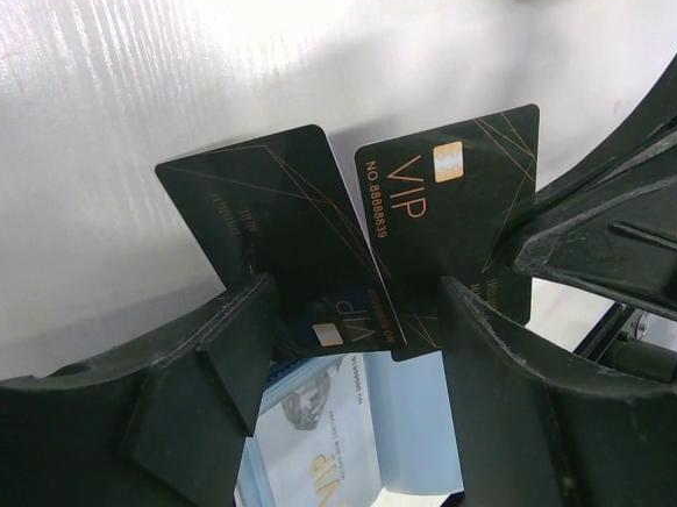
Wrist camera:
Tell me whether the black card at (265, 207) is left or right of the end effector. left
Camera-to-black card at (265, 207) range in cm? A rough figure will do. 14 cm
